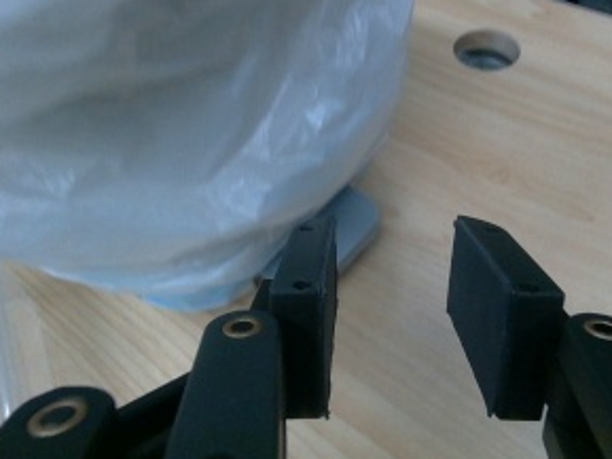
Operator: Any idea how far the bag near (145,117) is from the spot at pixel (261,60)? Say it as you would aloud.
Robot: Four centimetres.
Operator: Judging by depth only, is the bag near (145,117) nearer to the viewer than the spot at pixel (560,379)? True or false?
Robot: False.
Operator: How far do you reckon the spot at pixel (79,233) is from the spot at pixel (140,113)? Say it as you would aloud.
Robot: Four centimetres.
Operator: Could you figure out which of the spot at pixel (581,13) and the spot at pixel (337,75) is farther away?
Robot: The spot at pixel (581,13).
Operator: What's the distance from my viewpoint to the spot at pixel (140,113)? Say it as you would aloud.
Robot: Thirteen centimetres.
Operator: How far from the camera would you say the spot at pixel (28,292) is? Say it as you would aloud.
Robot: Twenty-eight centimetres.
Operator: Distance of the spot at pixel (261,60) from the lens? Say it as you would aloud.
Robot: Fourteen centimetres.
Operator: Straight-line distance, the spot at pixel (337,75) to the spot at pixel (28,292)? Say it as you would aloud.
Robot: Twenty-three centimetres.
